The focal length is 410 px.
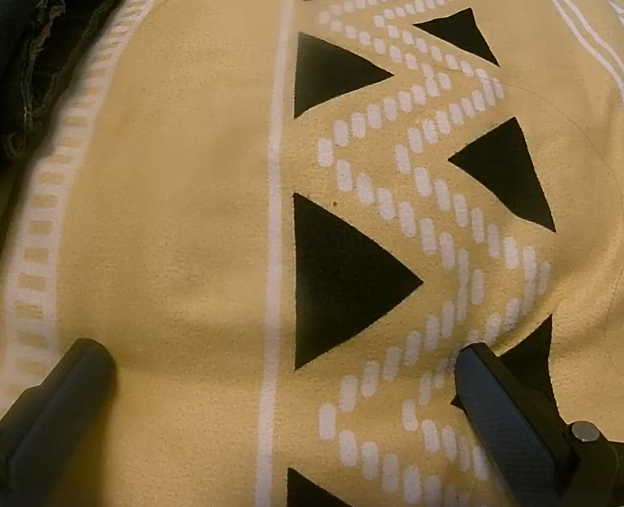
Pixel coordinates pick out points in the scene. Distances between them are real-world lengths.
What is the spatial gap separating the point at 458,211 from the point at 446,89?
0.183 feet

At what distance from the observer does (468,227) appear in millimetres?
116

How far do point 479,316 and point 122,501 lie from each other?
0.109m

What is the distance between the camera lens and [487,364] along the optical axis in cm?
9.3

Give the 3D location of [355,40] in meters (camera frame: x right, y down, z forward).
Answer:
(0.019, -0.087, 0.154)

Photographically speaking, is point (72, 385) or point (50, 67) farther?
point (50, 67)

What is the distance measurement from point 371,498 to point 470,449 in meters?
0.029

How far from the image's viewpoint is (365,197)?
4.70 inches

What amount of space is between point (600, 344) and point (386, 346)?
7.3 cm

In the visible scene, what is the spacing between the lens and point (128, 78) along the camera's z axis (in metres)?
0.144

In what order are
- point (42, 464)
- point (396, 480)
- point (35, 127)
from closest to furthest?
point (42, 464)
point (396, 480)
point (35, 127)

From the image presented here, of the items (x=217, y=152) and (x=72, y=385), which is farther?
(x=217, y=152)

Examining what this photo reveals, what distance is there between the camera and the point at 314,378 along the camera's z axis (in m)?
0.103

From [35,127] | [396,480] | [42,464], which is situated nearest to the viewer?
[42,464]

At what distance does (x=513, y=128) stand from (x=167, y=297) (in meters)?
0.132

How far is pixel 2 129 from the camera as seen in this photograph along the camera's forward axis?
11.1 centimetres

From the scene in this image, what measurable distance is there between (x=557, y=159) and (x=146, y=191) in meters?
0.146

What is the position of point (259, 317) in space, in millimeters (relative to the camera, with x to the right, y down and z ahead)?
(-14, 17, 108)

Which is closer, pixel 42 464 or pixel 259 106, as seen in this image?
pixel 42 464

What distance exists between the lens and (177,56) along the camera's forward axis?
0.149 metres

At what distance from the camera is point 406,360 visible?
0.345ft

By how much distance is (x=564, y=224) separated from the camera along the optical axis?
12.0 cm

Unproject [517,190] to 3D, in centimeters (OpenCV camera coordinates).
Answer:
(6.9, -2.0, 12.4)
